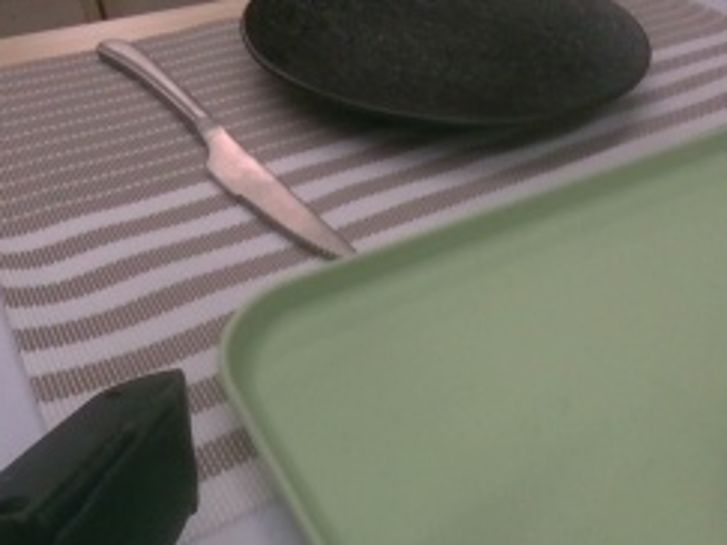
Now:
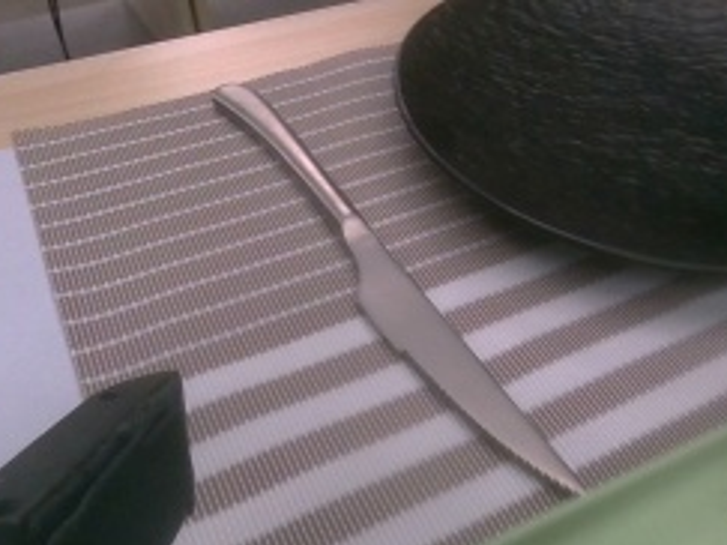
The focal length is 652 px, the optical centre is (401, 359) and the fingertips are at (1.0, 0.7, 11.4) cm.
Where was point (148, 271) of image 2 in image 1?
[36, 160]
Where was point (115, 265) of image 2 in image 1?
[9, 158]
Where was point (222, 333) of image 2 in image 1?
[96, 194]
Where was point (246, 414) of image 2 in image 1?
[109, 239]
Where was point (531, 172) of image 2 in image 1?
[349, 80]
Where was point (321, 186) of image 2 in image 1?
[183, 101]
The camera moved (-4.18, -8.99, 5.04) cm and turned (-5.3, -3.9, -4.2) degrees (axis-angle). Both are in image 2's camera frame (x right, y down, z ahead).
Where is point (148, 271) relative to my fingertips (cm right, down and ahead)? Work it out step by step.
In image 1: (36, 160)
Lens distortion: small
Corrected for the turn = (36, 160) rotated by (5.3, 3.9, 4.2) degrees = (98, 75)
Disparity in y = 75 - 271 = -196 px
Pixels from centre = 75 - 359 = -284 px
Depth = (focal length * move down - pixels from centre * move ahead) / disparity = (652 * (-8.99) - (-284) * 5.04) / (-196) = (-5861.48 - (-1431.36)) / (-196) = -4430.12 / (-196) = 22.6 cm
Right of the camera = (x - centre x) * depth / focal length = (148 - 401) * 22.6 / 652 = -8.8 cm
Down from the camera = (y - centre y) * depth / focal length = (271 - 359) * 22.6 / 652 = -3.1 cm
Offset = (right, down, depth) - fingertips = (-8.8, -3.1, 22.6) - (1.0, 0.7, 11.4) = (-9.8, -3.8, 11.2) cm
If I closed now, would that point be between the fingertips? no
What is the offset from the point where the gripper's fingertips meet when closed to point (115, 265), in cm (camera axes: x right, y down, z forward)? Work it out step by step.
In image 1: (9, 158)
Lens distortion: small
Corrected for the turn = (9, 158) rotated by (5.3, 3.9, 4.2) degrees = (72, 72)
Disparity in y = 72 - 265 = -193 px
Pixels from centre = 72 - 359 = -287 px
Depth = (focal length * move down - pixels from centre * move ahead) / disparity = (652 * (-8.99) - (-287) * 5.04) / (-193) = (-5861.48 - (-1446.48)) / (-193) = -4415 / (-193) = 22.9 cm
Right of the camera = (x - centre x) * depth / focal length = (115 - 401) * 22.9 / 652 = -10.0 cm
Down from the camera = (y - centre y) * depth / focal length = (265 - 359) * 22.9 / 652 = -3.3 cm
Offset = (right, down, depth) - fingertips = (-10.0, -3.3, 22.9) - (1.0, 0.7, 11.4) = (-11.0, -4.0, 11.5) cm
If I closed now, would that point be between the fingertips? no
